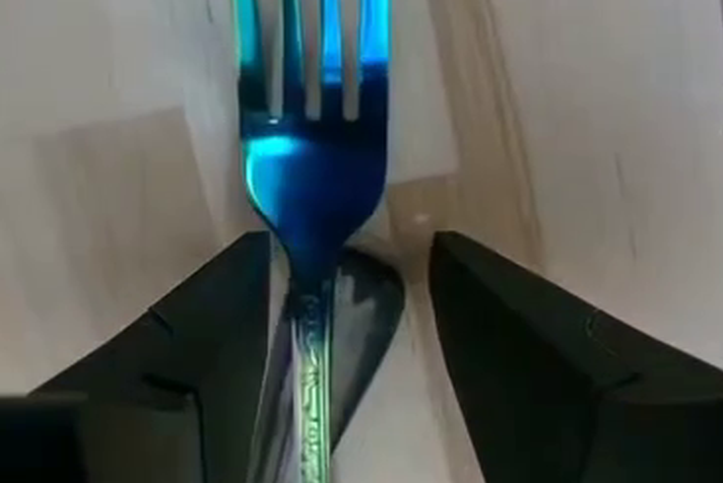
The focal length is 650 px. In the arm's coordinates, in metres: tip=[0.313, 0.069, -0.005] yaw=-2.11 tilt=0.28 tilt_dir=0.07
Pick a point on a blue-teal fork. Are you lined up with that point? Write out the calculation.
Blue-teal fork: at (318, 176)
Spot straight below the gripper: (369, 267)
Offset right in the picture ~ -0.008 m
Offset up in the picture ~ 0.016 m
Picture right, in the arm's axes = (cos(yaw), sin(yaw)) = (cos(-2.11), sin(-2.11)) = (-0.513, -0.858)
Picture up, in the arm's axes = (-sin(yaw), cos(yaw)) = (0.858, -0.513)
Move = offset right * picture right + offset up * picture up = -0.008 * (-0.513, -0.858) + 0.016 * (0.858, -0.513) = (0.018, -0.001) m
Target = tip + move = (0.313, 0.069) + (0.018, -0.001) = (0.331, 0.068) m
Length of the move = sqrt(0.018**2 + (-0.001)**2) = 0.018 m
Lined up (within 0.02 m)? 0.018 < 0.02, so yes
